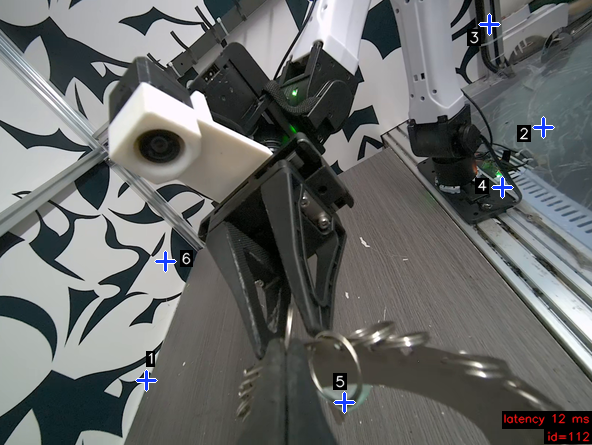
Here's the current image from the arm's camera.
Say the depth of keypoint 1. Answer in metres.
0.598
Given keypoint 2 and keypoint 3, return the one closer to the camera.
keypoint 2
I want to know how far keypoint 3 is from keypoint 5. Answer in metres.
0.821
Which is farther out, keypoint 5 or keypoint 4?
keypoint 4
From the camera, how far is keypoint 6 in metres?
0.786
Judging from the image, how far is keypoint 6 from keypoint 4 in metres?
0.862
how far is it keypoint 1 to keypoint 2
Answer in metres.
0.971
